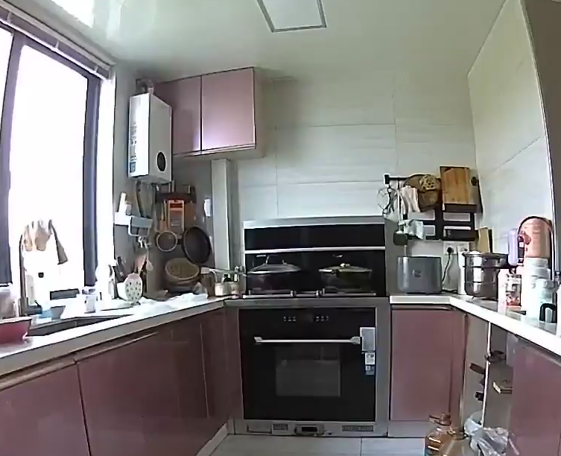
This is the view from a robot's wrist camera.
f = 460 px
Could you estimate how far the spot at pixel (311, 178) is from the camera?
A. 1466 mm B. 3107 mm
B
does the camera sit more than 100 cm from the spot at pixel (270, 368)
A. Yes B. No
A
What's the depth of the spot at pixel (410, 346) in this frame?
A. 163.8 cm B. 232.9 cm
B
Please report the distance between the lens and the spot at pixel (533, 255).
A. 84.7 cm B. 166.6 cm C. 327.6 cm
B
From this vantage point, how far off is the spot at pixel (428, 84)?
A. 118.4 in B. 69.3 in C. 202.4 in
A
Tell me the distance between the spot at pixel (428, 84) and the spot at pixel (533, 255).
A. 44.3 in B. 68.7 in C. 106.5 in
B
